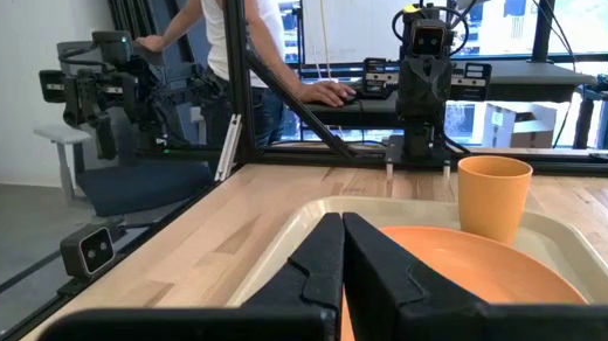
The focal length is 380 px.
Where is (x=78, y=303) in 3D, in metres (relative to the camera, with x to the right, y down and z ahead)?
(-0.238, 0.140, 0.402)

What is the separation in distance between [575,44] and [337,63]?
2089mm

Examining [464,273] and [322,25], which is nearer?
[464,273]

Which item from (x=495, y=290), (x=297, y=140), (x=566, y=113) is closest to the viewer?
(x=495, y=290)

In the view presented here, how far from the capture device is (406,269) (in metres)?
0.07

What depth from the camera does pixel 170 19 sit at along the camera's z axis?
9.360 ft

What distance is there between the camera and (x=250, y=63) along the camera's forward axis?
75.7 centimetres

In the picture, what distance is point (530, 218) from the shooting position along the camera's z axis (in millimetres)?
504

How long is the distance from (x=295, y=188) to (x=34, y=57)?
290.7 cm

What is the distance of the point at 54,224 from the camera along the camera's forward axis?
95.87 inches

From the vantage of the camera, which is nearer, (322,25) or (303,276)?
(303,276)

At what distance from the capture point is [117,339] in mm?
35

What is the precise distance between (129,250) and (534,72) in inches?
41.14

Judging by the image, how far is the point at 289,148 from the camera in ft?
2.85

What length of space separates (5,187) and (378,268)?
3.96 metres

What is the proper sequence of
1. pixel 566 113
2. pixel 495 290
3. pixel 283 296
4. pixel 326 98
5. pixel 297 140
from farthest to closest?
1. pixel 566 113
2. pixel 326 98
3. pixel 297 140
4. pixel 495 290
5. pixel 283 296

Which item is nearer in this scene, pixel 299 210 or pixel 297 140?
pixel 299 210

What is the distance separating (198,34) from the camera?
303.7 centimetres

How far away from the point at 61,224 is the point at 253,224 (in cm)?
240.0

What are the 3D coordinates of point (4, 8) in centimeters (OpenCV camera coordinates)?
(-209.5, -113.1, 261.9)

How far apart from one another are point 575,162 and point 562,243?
13.59 inches

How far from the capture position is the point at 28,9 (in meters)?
2.59

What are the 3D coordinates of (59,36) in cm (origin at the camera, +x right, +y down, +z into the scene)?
(-170.3, -93.1, 261.0)
